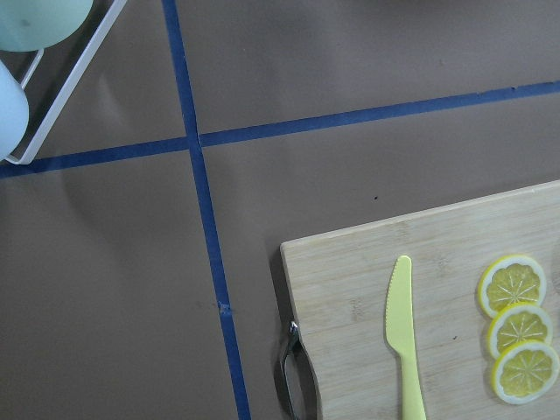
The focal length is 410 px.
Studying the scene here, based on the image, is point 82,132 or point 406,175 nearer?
point 82,132

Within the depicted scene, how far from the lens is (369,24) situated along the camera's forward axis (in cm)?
32.3

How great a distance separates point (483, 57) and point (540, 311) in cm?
21.6

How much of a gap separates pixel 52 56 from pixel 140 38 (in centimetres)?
6.5

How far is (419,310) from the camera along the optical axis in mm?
331

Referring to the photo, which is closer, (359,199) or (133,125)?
(133,125)

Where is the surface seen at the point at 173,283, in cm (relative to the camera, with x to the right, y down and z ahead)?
(-8.4, 5.6, 32.1)

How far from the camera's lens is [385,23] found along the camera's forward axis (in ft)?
1.063

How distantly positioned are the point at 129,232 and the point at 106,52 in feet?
0.445

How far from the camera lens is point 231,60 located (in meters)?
0.313

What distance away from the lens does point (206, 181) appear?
0.318 meters

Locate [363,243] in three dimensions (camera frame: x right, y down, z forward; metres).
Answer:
(0.066, 0.025, 0.322)

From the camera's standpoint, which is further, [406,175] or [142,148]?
[406,175]

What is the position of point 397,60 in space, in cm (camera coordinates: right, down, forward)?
(9.4, -12.2, 32.7)

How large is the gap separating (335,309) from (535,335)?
172 mm

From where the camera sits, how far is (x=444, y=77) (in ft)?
1.089

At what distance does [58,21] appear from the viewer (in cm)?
20.7

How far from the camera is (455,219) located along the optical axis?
1.075ft

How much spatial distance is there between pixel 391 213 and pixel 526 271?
12.2cm

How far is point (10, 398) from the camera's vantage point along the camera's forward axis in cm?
31.2

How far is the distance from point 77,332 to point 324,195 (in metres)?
0.221
